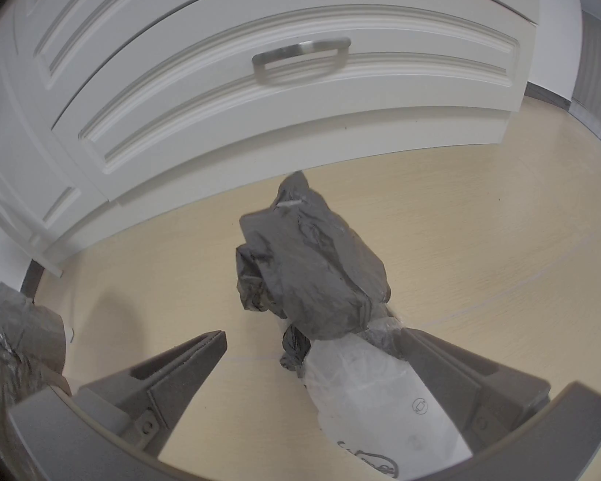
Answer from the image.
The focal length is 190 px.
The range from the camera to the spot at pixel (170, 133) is 210 mm.
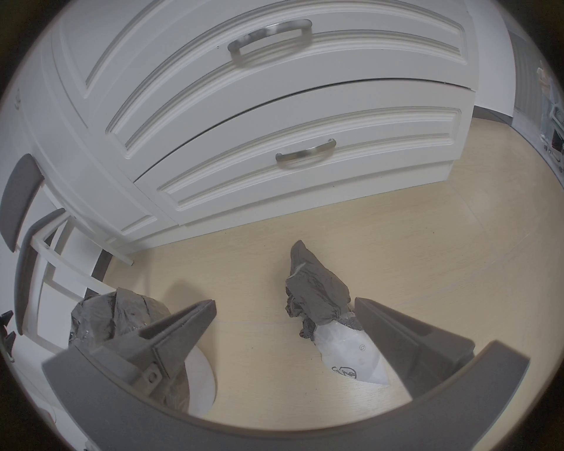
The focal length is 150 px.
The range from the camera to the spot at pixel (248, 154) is 256 mm.
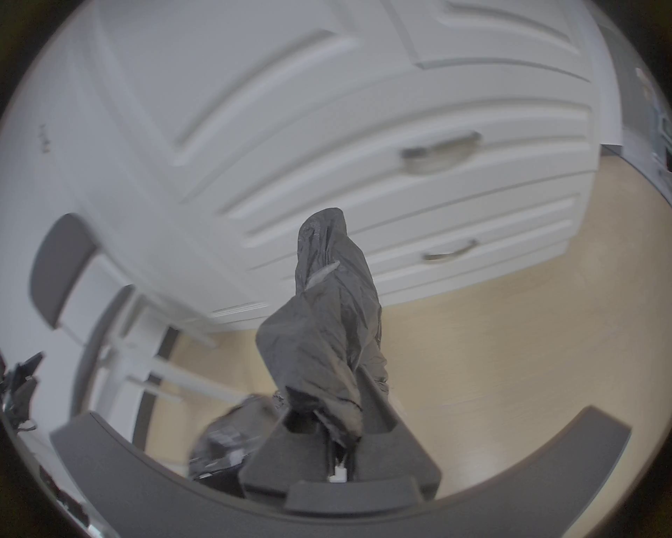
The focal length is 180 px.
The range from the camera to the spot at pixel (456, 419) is 239 mm.
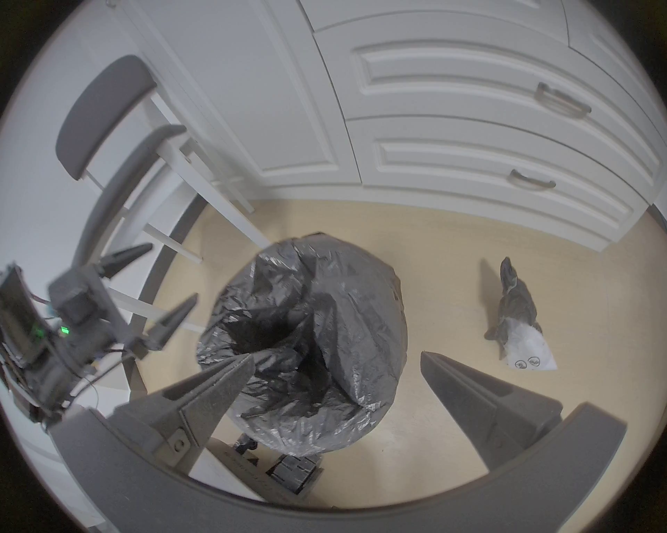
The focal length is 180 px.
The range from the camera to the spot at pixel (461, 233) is 397 mm.
